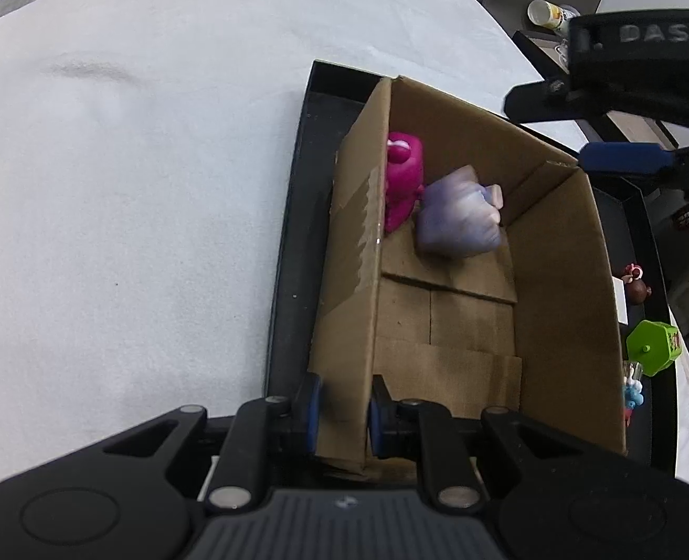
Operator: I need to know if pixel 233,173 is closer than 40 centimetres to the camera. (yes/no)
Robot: yes
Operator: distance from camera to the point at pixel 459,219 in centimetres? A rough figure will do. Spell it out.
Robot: twenty-one centimetres
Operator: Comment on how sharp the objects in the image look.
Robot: Most of the image is reasonably clear, but the pale purple object is blurred.
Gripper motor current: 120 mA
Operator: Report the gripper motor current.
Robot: 120 mA
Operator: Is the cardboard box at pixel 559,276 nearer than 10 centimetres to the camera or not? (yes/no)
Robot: no
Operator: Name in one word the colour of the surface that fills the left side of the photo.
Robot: White
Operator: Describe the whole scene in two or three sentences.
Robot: An open cardboard box sits in a black tray on a white surface, with a magenta object and a blurry pale purple object inside it. Black gripper fingers with blue tips straddle one wall of the box. A bright green object and a few other small colourful items lie in the tray to the right of the box.
